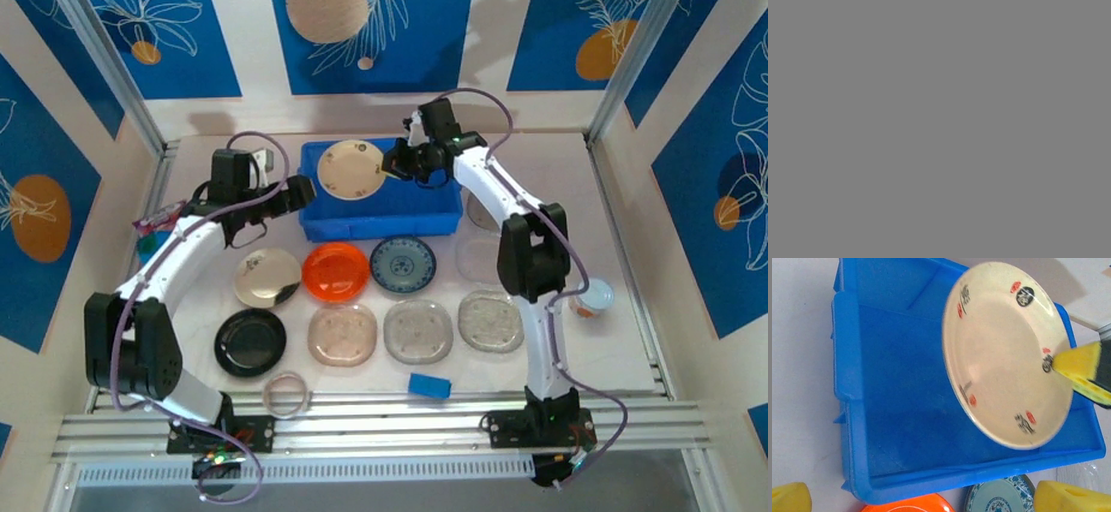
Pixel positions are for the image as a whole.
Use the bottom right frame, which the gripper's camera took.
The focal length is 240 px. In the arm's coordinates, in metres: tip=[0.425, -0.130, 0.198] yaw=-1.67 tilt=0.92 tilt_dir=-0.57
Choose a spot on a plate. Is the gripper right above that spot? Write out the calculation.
Plate: pixel (1003, 357)
Going straight down, the gripper lands at: (859, 492)
Error right in the picture: about 0.109 m
Error up in the picture: about 0.112 m
Picture right, in the arm's axes = (cos(yaw), sin(yaw)) = (cos(-1.67), sin(-1.67)) = (-0.099, -0.995)
Picture up, in the arm's axes = (-sin(yaw), cos(yaw)) = (0.995, -0.099)
Move = error right * picture right + error up * picture up = 0.109 * (-0.099, -0.995) + 0.112 * (0.995, -0.099) = (0.101, -0.120) m
Goal = tip + move = (0.425, -0.130) + (0.101, -0.120) = (0.526, -0.250) m
Length of the move = sqrt(0.101^2 + (-0.120)^2) = 0.157 m
Lined up (within 0.02 m)? 0.157 >= 0.02, so no
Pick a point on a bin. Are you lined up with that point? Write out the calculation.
Bin: pixel (906, 412)
Going straight down, the gripper lands at: (859, 492)
Error right in the picture: about 0.078 m
Error up in the picture: about 0.092 m
Picture right, in the arm's axes = (cos(yaw), sin(yaw)) = (cos(-1.67), sin(-1.67)) = (-0.099, -0.995)
Picture up, in the arm's axes = (-sin(yaw), cos(yaw)) = (0.995, -0.099)
Move = error right * picture right + error up * picture up = 0.078 * (-0.099, -0.995) + 0.092 * (0.995, -0.099) = (0.084, -0.087) m
Goal = tip + move = (0.425, -0.130) + (0.084, -0.087) = (0.509, -0.217) m
Length of the move = sqrt(0.084^2 + (-0.087)^2) = 0.121 m
Lined up (within 0.02 m)? 0.121 >= 0.02, so no
